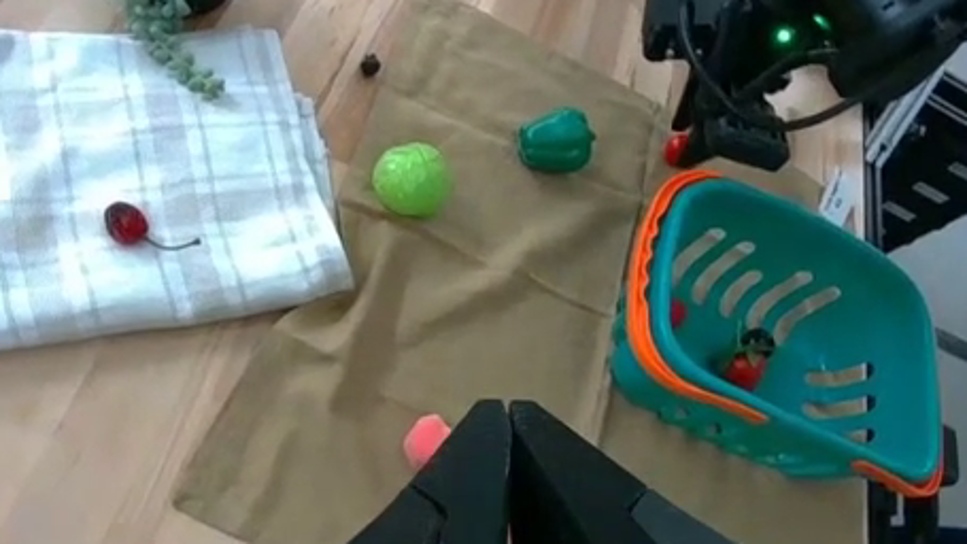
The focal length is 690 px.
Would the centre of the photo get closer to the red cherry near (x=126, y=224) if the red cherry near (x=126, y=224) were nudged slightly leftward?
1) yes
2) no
2) no
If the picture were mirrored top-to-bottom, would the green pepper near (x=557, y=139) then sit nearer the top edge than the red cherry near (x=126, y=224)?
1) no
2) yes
1) no
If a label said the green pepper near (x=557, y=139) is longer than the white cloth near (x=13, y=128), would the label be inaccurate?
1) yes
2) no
1) yes
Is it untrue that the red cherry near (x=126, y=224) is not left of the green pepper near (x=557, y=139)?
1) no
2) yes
2) yes
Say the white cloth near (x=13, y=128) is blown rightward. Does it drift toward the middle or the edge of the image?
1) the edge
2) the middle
2) the middle
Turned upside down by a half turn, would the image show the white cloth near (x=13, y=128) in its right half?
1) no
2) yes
2) yes
